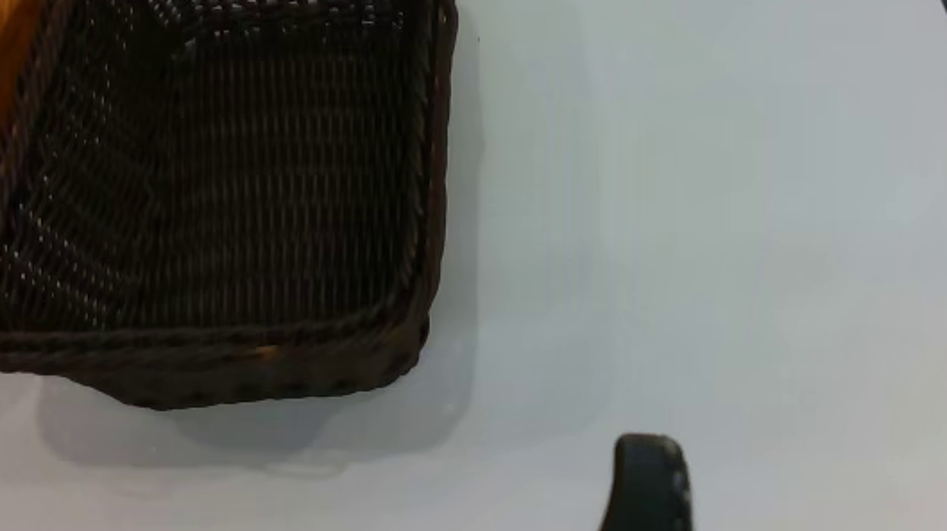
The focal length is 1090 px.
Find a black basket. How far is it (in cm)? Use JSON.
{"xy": [237, 134], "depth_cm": 60.3}
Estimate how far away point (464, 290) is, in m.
0.55
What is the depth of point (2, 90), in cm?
59.0
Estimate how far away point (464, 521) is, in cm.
48.1
